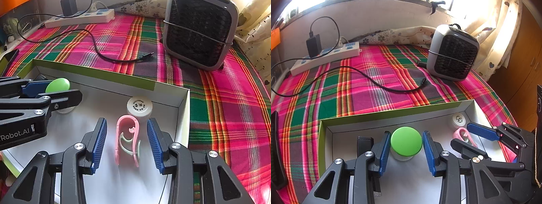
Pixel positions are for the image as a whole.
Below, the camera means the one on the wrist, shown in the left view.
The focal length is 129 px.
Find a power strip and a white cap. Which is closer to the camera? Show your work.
Power strip: at (81, 19), depth ≈ 33.6 cm
White cap: at (139, 107), depth ≈ 12.9 cm
Compare the depths: 12.9 < 33.6
Closer: white cap
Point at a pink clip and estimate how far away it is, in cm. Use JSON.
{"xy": [128, 137], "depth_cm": 11.5}
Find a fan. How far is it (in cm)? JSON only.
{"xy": [200, 30], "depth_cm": 15.2}
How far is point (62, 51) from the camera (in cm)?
24.0
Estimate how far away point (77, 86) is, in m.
0.173
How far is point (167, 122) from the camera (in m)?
0.136
